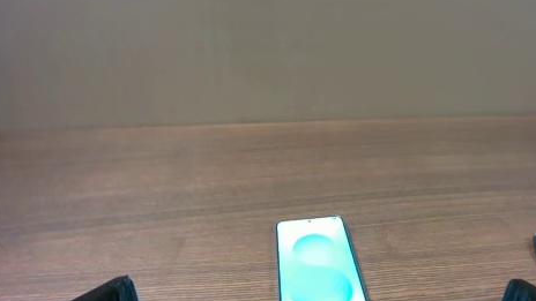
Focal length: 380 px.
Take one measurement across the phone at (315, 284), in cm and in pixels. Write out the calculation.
Actual size: about 6.9 cm
Edge pixels: (279, 289), (361, 279)
Apparent size = sqrt((361 - 279)^2 + (289 - 279)^2) = 83 px
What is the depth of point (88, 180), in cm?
46.0
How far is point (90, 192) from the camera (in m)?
0.438
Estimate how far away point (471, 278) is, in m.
0.328
